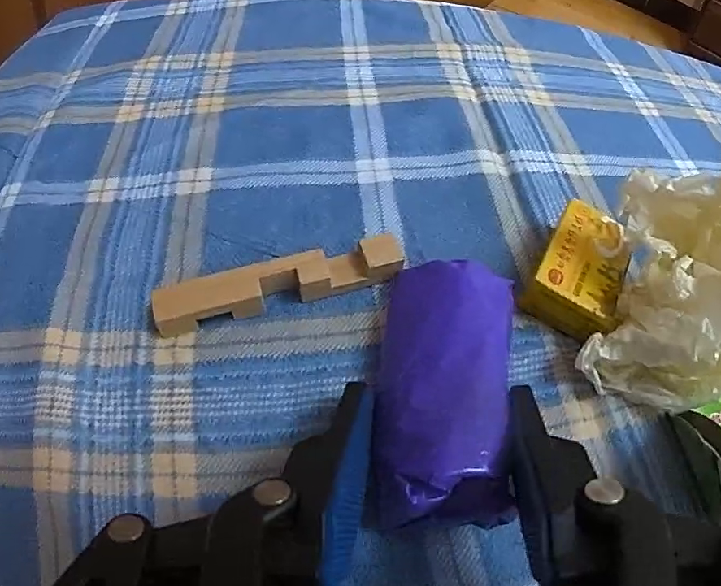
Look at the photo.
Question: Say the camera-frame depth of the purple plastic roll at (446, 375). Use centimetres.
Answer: 11.1 centimetres

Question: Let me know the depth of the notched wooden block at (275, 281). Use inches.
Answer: 5.7 inches

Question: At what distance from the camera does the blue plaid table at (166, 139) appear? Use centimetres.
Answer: 18.6 centimetres

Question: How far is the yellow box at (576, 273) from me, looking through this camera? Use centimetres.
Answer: 13.6 centimetres

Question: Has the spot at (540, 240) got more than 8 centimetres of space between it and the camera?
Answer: yes

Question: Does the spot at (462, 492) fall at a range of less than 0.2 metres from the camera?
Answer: yes

